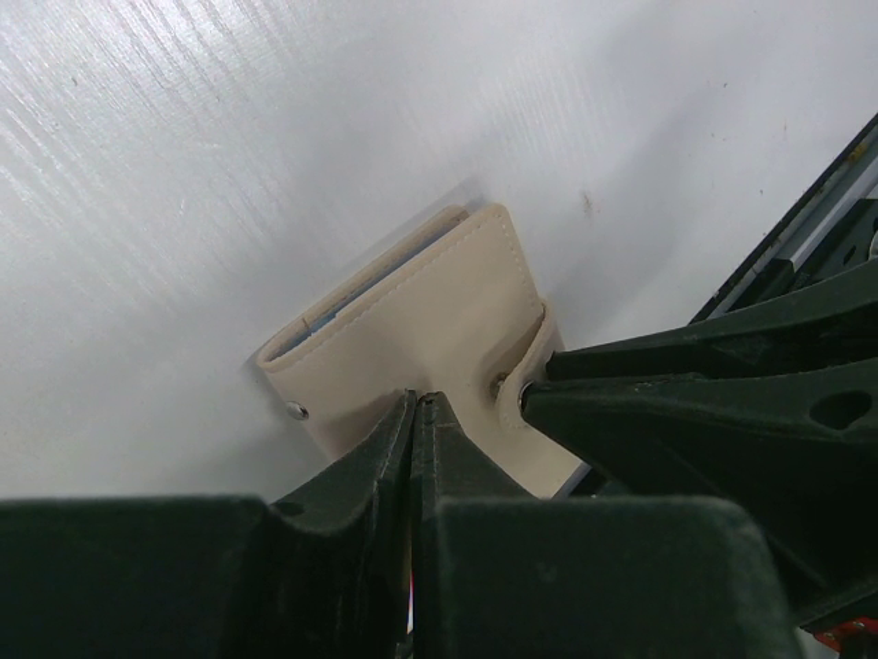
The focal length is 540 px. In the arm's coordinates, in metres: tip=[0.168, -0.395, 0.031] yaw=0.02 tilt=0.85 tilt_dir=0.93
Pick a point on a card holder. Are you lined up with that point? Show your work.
Card holder: pixel (443, 315)
Spot straight below the gripper: (391, 388)
Error right in the picture ~ 0.009 m
Error up in the picture ~ 0.024 m
Picture right, in the arm's axes = (cos(yaw), sin(yaw)) = (cos(0.02), sin(0.02)) = (1.000, 0.020)
Picture up, in the arm's axes = (-sin(yaw), cos(yaw)) = (-0.020, 1.000)
Move = error right * picture right + error up * picture up = 0.009 * (1.000, 0.020) + 0.024 * (-0.020, 1.000) = (0.009, 0.024) m
Target = tip + move = (0.168, -0.395) + (0.009, 0.024) = (0.177, -0.371) m
Length of the move = sqrt(0.009**2 + 0.024**2) = 0.026 m
Lined up (within 0.02 m)? 0.026 >= 0.02, so no
